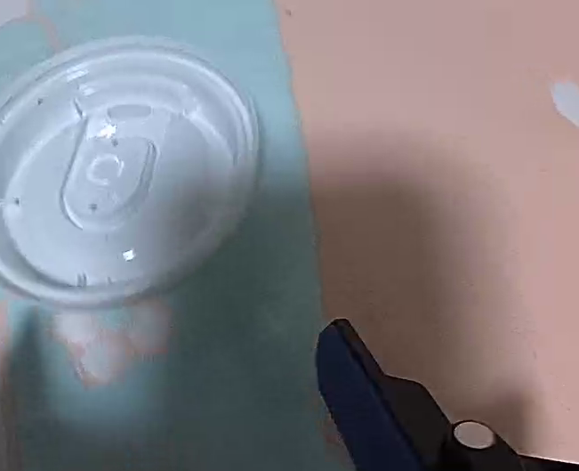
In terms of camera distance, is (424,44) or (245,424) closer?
(245,424)

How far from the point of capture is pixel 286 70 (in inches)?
7.59

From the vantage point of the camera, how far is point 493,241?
0.154m

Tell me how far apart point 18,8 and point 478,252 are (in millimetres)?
230

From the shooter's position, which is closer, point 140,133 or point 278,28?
point 140,133

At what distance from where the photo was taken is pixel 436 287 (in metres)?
0.148

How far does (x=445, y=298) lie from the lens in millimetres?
147

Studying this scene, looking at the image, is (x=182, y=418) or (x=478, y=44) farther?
(x=478, y=44)

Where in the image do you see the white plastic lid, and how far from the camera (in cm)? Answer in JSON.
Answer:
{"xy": [109, 167], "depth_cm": 17.3}

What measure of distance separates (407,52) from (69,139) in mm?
129

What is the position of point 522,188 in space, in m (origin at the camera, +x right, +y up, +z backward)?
(0.075, 0.013, -0.163)

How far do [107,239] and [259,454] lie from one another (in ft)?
0.257

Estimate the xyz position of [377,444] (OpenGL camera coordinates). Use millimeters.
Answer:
(17, -37, -92)

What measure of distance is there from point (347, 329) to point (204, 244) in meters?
0.060

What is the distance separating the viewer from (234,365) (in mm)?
139

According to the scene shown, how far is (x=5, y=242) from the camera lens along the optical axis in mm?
158

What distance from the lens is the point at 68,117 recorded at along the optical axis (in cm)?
18.1

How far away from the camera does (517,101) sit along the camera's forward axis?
0.181 meters
